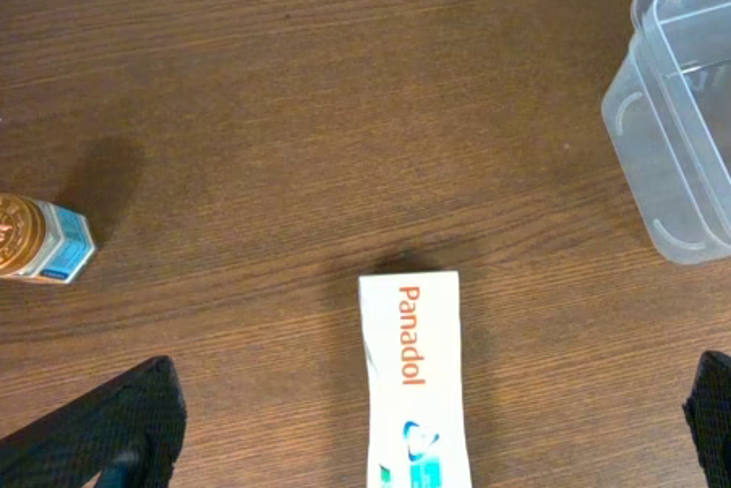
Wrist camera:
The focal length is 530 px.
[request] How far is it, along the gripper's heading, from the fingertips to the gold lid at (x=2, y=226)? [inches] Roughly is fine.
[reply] ~6 inches
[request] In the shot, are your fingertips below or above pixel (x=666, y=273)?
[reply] below
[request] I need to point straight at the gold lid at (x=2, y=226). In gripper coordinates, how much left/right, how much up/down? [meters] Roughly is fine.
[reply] 0.21 meters left / 0.05 meters down
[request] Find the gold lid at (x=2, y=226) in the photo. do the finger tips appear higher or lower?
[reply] lower
